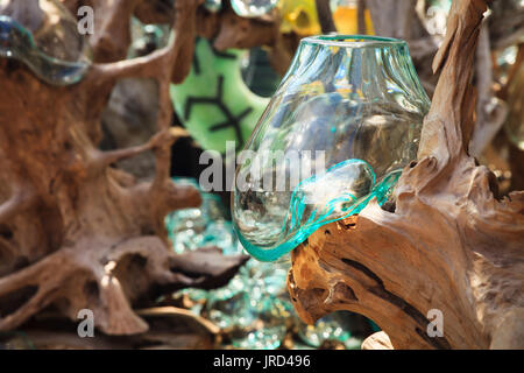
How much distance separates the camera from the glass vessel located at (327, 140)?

approx. 93.2 cm

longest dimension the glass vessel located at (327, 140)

approx. 25.0 cm

